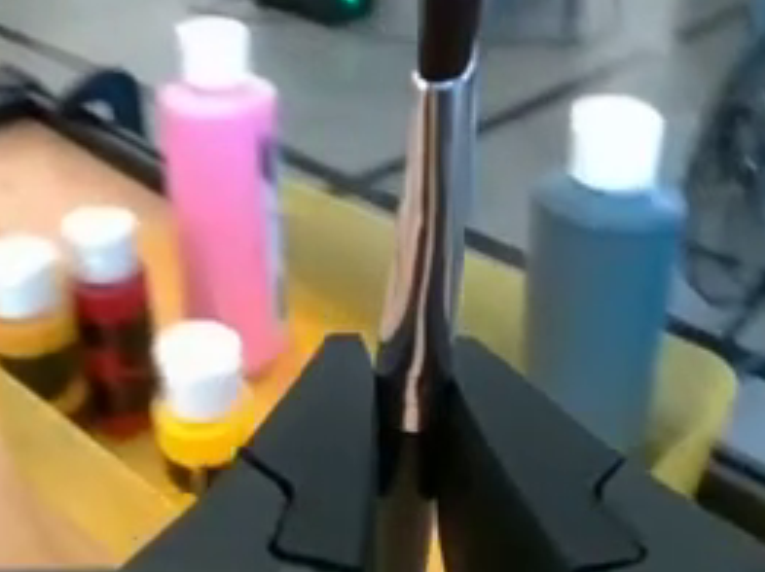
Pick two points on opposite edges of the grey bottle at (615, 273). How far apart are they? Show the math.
Physical size ≈ 4.6 cm
Edges: (530, 258), (671, 283)
Size in pixels = √((671 - 530)² + (283 - 258)²) = 143 px
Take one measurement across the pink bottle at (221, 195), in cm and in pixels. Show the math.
Physical size ≈ 4.5 cm
Edges: (170, 197), (275, 193)
Size in pixels = √((275 - 170)² + (197 - 193)²) = 105 px
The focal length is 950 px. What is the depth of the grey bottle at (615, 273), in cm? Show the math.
Depth = focal length · physical size / size in pixels = 950 · 4.6 / 143 = 30.6 cm
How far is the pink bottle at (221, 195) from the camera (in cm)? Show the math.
Depth = focal length · physical size / size in pixels = 950 · 4.5 / 105 = 40.7 cm
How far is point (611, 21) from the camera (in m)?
3.63
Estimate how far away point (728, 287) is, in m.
1.81
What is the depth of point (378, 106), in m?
2.96
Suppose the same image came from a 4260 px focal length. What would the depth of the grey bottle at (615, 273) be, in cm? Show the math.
Depth = focal length · physical size / size in pixels = 4260 · 4.6 / 143 = 137.0 cm
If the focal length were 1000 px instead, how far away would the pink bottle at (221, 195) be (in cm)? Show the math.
Depth = focal length · physical size / size in pixels = 1000 · 4.5 / 105 = 42.9 cm
